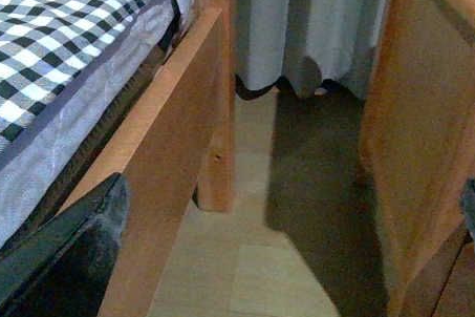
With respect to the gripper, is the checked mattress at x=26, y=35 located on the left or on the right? left
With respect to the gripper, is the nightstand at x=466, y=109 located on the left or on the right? right
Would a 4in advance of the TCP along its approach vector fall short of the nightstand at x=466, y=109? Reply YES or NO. YES
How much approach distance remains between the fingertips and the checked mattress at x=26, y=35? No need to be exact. 15cm
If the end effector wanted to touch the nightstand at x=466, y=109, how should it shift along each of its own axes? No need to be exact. right: 17cm, then down: 11cm, then forward: 23cm
